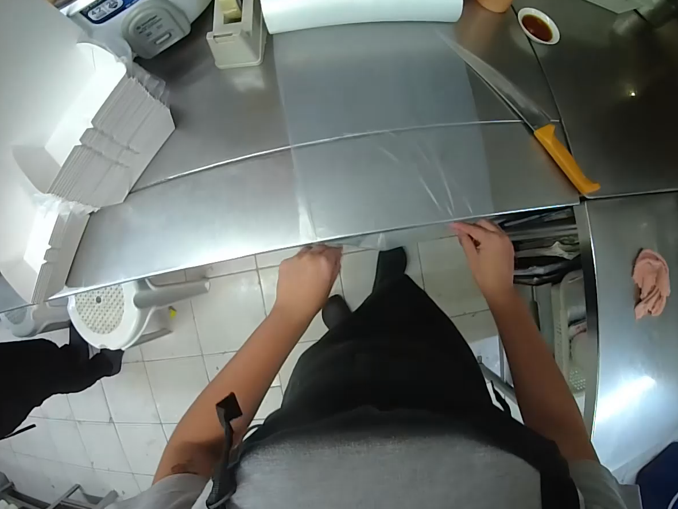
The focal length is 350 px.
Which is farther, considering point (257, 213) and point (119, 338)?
point (119, 338)

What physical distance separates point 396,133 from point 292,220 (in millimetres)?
200

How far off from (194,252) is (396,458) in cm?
42.9

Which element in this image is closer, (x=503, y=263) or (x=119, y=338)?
(x=503, y=263)

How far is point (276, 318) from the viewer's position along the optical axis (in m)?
0.436

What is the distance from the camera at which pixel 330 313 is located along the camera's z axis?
4.031ft

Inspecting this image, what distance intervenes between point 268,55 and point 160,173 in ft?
0.867

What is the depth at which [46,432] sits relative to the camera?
1.316m

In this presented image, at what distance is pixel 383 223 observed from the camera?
500 mm

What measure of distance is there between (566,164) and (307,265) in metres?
0.442

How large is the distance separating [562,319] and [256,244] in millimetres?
772

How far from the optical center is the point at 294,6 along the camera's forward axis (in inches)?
16.99

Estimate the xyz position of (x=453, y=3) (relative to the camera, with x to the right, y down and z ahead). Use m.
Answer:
(0.184, -0.396, 0.430)

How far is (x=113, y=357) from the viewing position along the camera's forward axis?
1.309m

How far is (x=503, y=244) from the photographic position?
468mm

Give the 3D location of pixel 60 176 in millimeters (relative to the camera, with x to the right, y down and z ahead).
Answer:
(-353, -109, 341)

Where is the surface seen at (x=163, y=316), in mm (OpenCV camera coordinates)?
(-724, 248, 1318)

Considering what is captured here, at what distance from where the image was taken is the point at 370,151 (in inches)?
19.70

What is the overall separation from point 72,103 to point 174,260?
0.317m

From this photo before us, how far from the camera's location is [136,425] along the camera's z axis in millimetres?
1383
